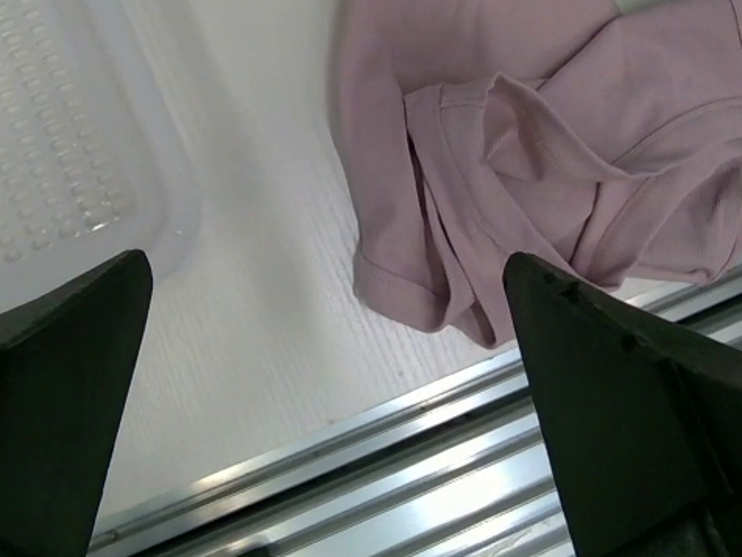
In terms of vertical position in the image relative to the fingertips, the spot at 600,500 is further down.
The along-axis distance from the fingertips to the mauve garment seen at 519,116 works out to 17 cm.
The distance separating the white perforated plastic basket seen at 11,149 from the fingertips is 27 cm.
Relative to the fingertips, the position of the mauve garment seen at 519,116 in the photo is higher.
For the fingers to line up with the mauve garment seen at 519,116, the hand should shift 10 cm right.
